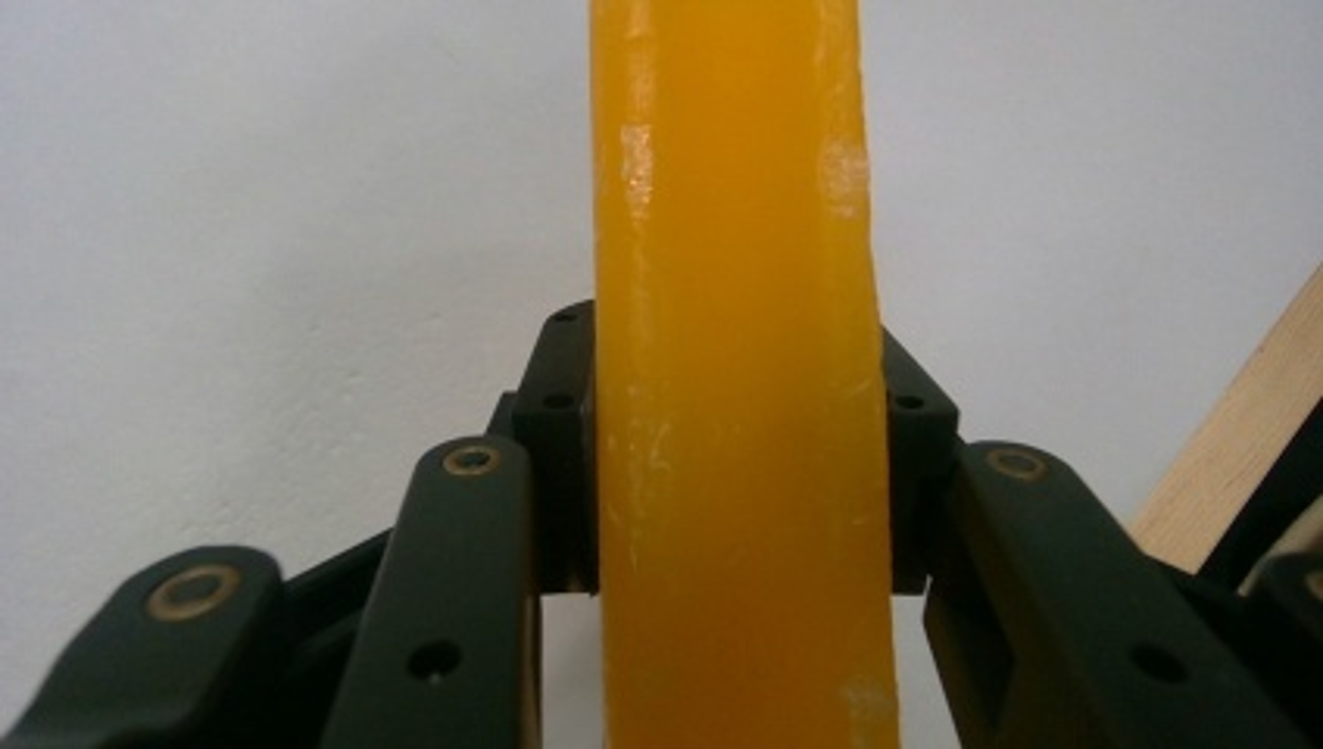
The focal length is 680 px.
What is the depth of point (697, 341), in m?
0.075
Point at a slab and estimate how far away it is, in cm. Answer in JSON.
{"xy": [734, 376], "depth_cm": 7.5}
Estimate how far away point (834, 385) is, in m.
0.076
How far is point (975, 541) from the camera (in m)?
0.070
